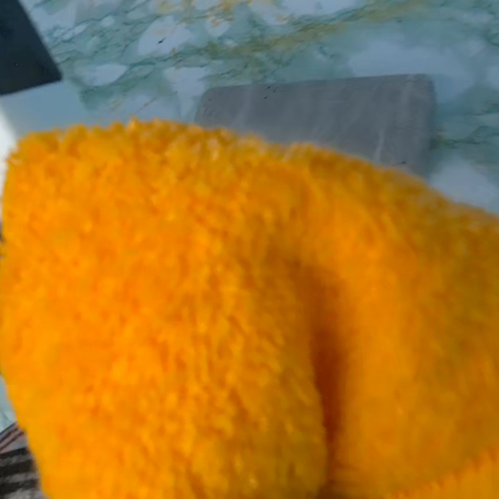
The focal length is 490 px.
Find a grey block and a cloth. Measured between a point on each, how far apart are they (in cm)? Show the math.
Grey block: pixel (366, 117), depth ≈ 29.9 cm
Cloth: pixel (337, 398), depth ≈ 5.8 cm
Difference in the image plane ≈ 14.2 cm
Depth difference = 29.9 - 5.8 = 24.1 cm
Distance = √(difference in the image plane² + depth difference²) = √(14.2² + 24.1²) = 28.0 cm
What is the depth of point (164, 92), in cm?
43.8
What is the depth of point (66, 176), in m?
0.06
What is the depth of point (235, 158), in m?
0.06
